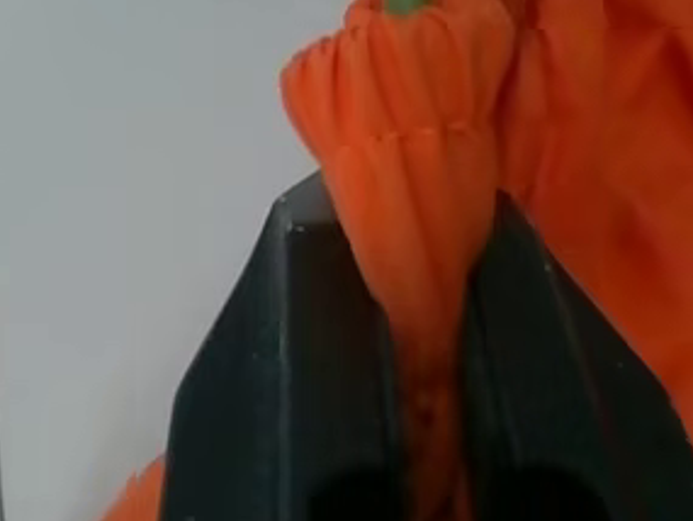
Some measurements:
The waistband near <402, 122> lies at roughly 69 millimetres from the camera.
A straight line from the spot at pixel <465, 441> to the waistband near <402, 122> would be 23 millimetres long.
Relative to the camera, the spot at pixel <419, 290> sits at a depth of 70 millimetres.
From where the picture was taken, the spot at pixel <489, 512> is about 68 millimetres away.
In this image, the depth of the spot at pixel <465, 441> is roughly 70 millimetres.
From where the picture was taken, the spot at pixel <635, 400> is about 68 millimetres away.
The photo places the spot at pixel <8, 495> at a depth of 288 millimetres.
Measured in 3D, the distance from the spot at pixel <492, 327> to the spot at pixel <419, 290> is 6 millimetres.
